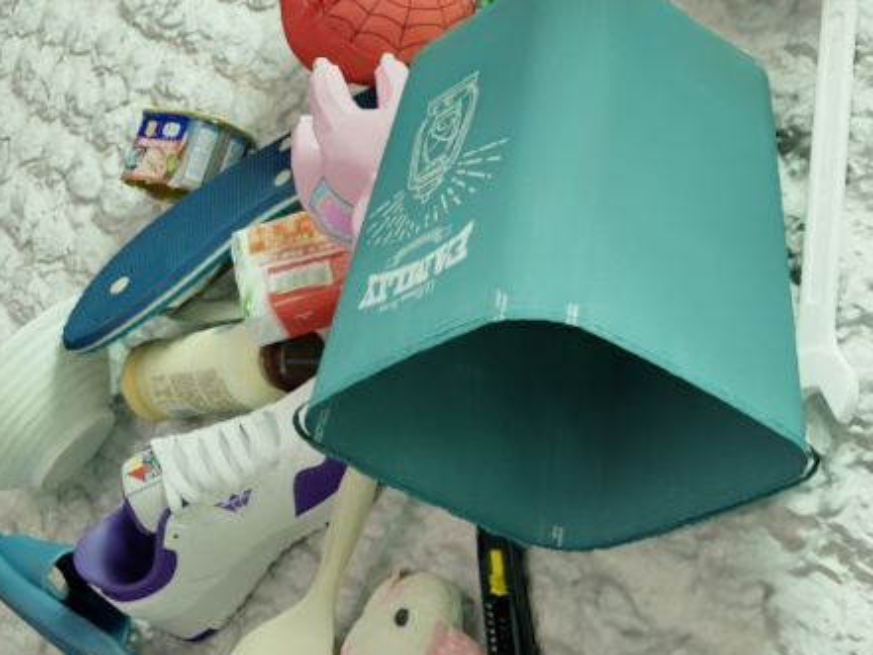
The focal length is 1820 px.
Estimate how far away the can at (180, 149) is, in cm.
131.5
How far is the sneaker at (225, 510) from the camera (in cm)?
108.8
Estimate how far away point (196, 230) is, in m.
1.18
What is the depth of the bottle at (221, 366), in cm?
117.9
